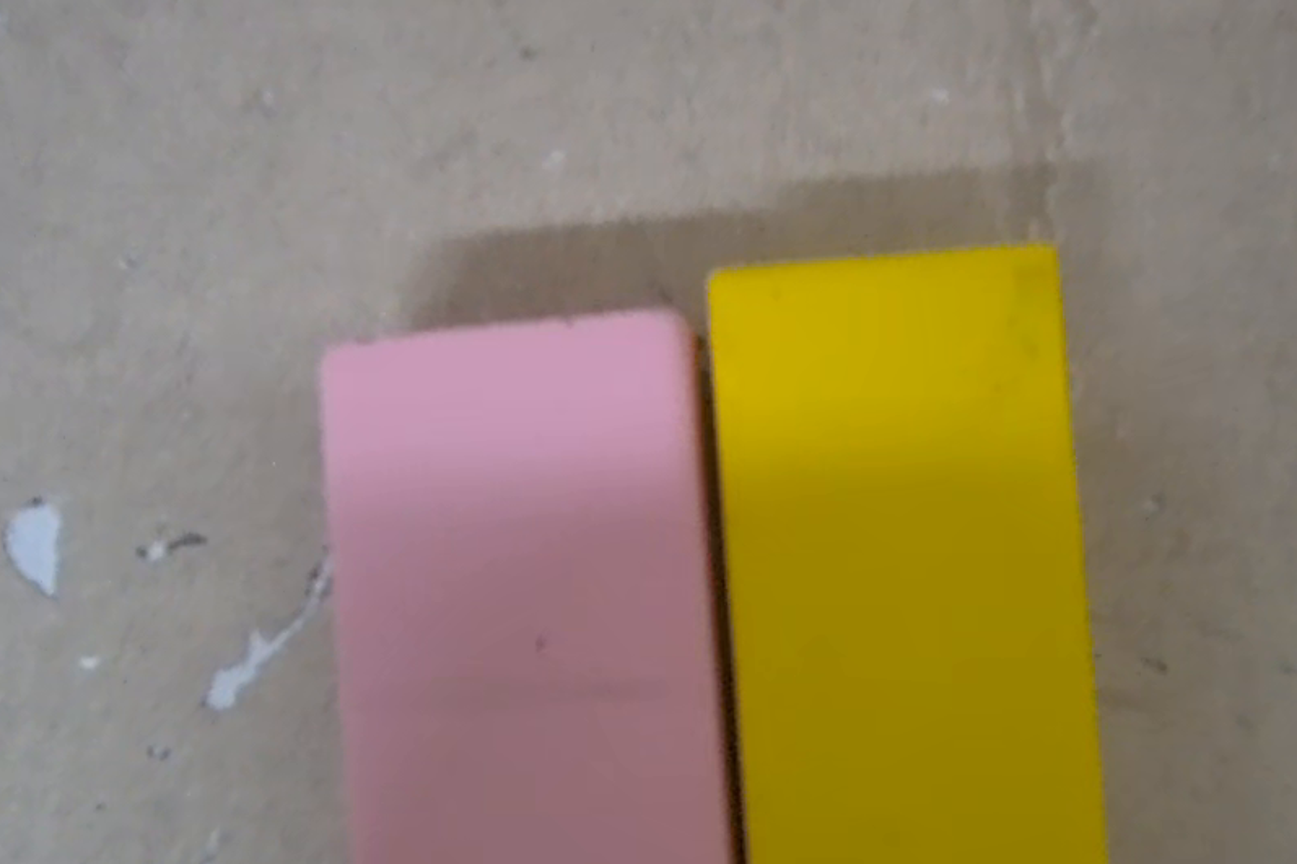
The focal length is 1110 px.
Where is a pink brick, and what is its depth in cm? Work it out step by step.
Pixel: (534, 731)
Opposite edges: (344, 750), (722, 722)
Size in the image = √((722 − 344)² + (750 − 722)²) = 379 px
True size ≈ 3.0 cm
Distance from the camera = focal length × true size / size in the image = 1110 × 3.0 / 379 = 8.8 cm
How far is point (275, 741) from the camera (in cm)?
10.1
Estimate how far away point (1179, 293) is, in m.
0.103
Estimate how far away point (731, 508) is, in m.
0.088
